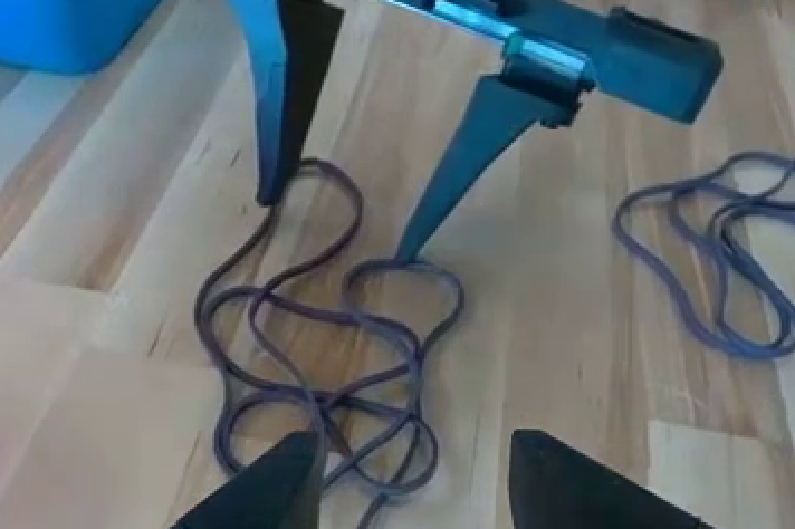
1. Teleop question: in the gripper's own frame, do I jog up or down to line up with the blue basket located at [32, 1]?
It's up.
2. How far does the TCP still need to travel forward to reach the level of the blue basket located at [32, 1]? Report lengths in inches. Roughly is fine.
Something like 9 in.
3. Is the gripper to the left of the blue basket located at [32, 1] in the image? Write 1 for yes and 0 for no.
0
